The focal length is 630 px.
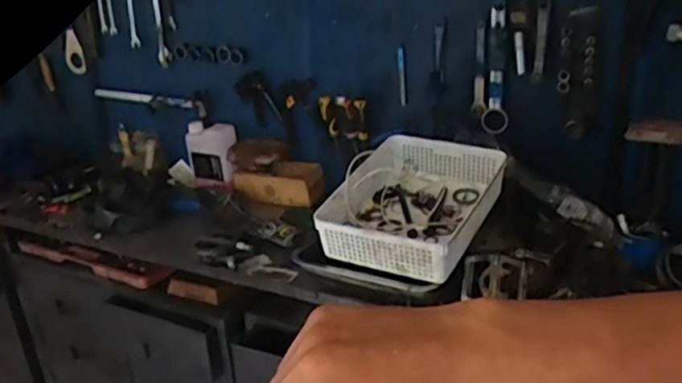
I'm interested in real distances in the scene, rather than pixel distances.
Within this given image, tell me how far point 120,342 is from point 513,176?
1003mm

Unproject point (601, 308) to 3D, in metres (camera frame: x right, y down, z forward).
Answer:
(0.140, 0.063, 0.339)

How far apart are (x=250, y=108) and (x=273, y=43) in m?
0.18

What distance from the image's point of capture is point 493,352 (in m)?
0.31

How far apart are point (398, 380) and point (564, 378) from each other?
8.7 centimetres

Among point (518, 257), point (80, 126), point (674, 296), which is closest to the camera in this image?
point (674, 296)

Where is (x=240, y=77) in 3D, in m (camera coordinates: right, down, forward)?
(-0.249, -0.283, 1.575)

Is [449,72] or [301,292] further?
[449,72]

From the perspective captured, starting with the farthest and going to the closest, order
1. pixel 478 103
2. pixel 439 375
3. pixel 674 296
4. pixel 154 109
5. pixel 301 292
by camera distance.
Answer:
pixel 154 109 > pixel 478 103 > pixel 301 292 > pixel 674 296 > pixel 439 375

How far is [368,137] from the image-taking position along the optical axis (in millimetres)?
1480

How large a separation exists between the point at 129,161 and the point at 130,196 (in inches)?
10.33

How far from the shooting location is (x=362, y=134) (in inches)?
57.53

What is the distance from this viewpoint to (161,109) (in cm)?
168.5

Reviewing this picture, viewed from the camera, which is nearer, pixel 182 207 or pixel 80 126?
pixel 182 207

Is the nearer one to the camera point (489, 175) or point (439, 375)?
point (439, 375)

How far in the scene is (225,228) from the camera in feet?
4.89

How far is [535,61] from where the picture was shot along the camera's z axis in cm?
127.1

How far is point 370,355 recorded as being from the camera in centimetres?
29.3

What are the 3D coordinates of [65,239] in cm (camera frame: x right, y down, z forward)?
(-67.0, 11.6, 154.0)

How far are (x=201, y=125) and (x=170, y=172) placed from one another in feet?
0.70

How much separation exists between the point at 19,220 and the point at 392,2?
3.471ft

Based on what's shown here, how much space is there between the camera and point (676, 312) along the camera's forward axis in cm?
34.6

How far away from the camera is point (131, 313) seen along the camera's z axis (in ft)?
4.74
